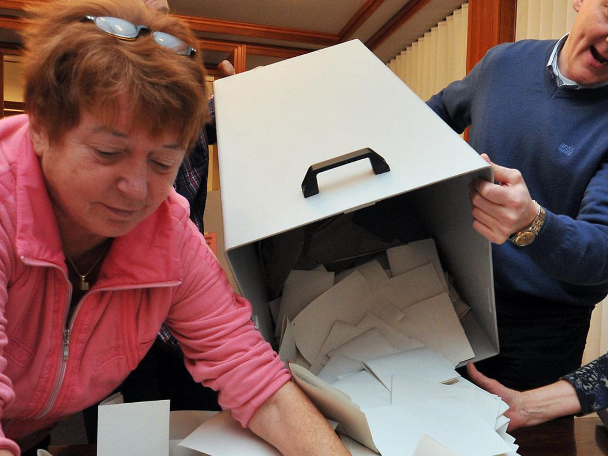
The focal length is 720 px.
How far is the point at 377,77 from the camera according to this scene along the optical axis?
3.64 feet

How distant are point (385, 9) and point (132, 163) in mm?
4185

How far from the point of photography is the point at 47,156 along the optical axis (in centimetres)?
86

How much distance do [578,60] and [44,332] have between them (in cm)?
108

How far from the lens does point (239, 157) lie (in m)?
1.05

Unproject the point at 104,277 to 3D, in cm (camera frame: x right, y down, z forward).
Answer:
(-25, 6, 94)

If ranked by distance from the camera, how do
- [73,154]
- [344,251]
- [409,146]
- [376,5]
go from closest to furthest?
[73,154]
[409,146]
[344,251]
[376,5]

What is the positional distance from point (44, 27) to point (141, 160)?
181 mm

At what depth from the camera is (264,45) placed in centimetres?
569

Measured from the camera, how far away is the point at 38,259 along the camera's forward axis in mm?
840

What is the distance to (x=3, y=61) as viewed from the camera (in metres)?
5.83

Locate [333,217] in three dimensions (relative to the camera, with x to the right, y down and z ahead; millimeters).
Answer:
(56, -18, 1317)

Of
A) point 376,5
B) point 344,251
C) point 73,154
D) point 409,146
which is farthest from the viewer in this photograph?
point 376,5

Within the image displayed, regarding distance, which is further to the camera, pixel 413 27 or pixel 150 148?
pixel 413 27

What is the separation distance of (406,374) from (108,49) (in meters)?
0.61

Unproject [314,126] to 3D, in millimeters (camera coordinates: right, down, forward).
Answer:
(17, -147, 1059)

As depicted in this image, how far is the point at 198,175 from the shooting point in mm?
1484

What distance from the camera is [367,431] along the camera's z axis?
3.07 feet

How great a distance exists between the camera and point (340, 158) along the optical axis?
97 centimetres

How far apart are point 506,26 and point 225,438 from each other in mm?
3208

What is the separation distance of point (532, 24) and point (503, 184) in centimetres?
281

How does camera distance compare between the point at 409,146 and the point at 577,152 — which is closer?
the point at 409,146
